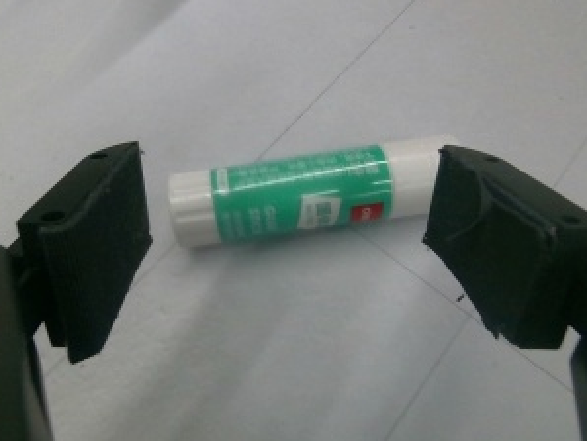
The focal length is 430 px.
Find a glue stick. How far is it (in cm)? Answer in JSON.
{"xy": [265, 198], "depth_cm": 13.4}
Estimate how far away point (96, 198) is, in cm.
8.2
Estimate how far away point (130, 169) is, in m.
0.097
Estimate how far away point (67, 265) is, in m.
0.074
